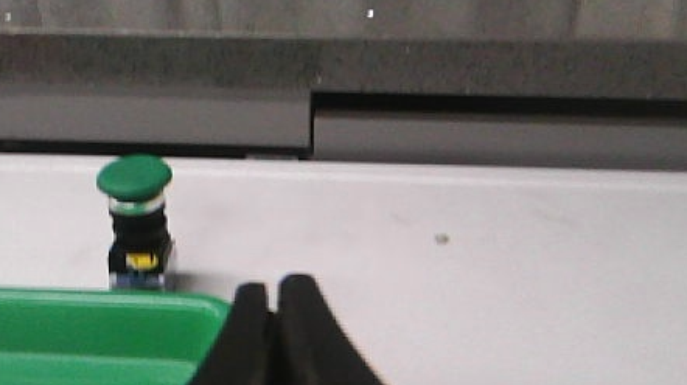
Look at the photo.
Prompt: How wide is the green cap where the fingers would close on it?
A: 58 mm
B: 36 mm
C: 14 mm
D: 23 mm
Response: B

